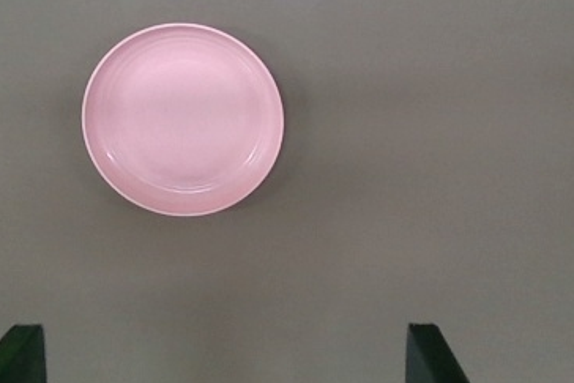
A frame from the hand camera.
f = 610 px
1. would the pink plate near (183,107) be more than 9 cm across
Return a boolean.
True
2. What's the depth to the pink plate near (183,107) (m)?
Depth: 0.623 m.
